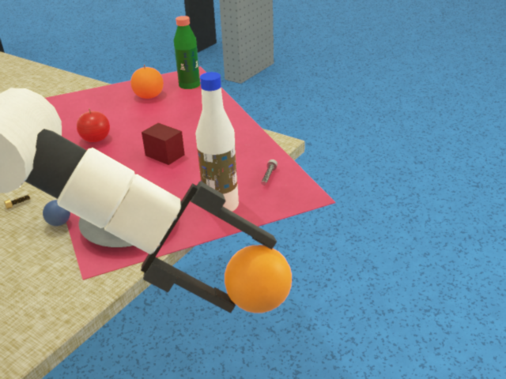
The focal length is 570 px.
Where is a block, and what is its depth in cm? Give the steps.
Location: (163, 143)
Opposite edges: (160, 123), (165, 164)
Size in the image = sqrt((165 - 160)^2 + (164 - 123)^2) = 41 px
Actual size ≈ 8.2 cm
Distance = focal length * actual size / size in the image = 570 * 8.2 / 41 = 114.0 cm
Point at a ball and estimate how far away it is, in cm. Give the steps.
Location: (55, 214)
Opposite edges: (46, 205), (65, 223)
Size in the image = sqrt((65 - 46)^2 + (223 - 205)^2) = 26 px
Actual size ≈ 4.1 cm
Distance = focal length * actual size / size in the image = 570 * 4.1 / 26 = 89.9 cm
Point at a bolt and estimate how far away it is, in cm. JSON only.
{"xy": [270, 167], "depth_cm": 102.4}
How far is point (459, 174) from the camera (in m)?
2.250
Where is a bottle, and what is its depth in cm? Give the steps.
Location: (217, 142)
Opposite edges: (197, 144), (234, 140)
Size in the image = sqrt((234 - 197)^2 + (144 - 140)^2) = 37 px
Actual size ≈ 5.7 cm
Distance = focal length * actual size / size in the image = 570 * 5.7 / 37 = 87.8 cm
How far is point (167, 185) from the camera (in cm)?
101.4
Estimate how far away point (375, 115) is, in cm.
268.7
